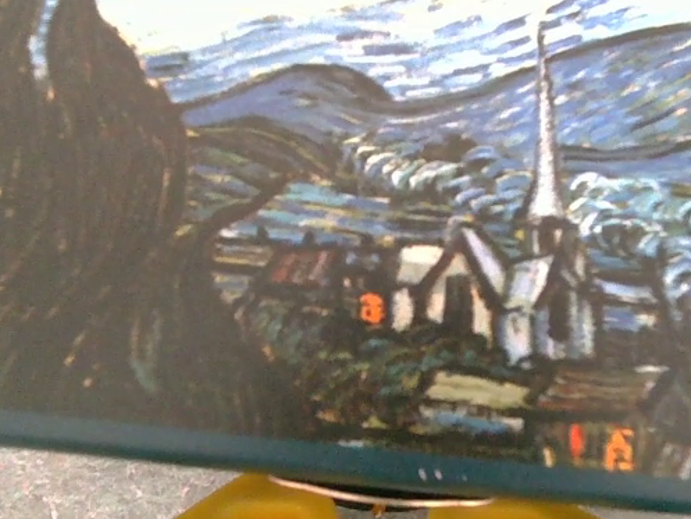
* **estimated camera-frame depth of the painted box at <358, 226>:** 5.1 cm
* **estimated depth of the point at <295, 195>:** 5.2 cm
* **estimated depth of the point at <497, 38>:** 5.3 cm
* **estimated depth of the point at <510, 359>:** 4.7 cm
